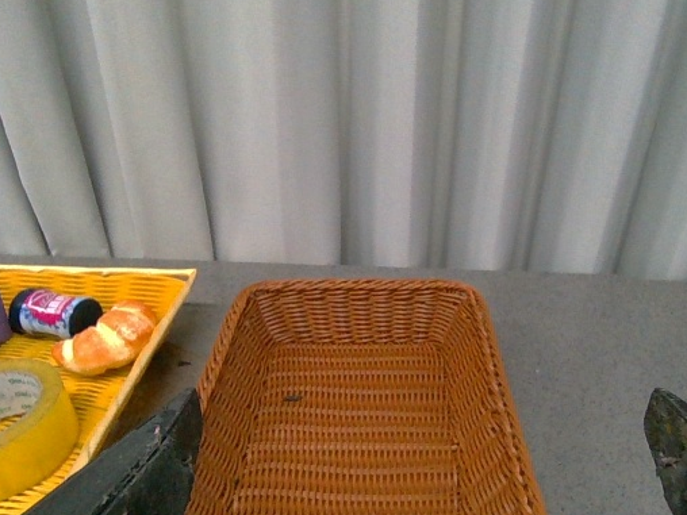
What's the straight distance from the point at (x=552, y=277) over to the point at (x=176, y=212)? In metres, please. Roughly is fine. around 0.50m
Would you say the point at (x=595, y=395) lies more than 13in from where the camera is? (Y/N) Y
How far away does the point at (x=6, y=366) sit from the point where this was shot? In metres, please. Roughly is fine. around 0.47m
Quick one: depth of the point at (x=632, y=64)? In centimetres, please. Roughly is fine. around 58cm
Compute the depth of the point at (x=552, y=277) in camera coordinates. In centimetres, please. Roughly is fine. around 70cm
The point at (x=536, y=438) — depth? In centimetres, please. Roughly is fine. around 45cm
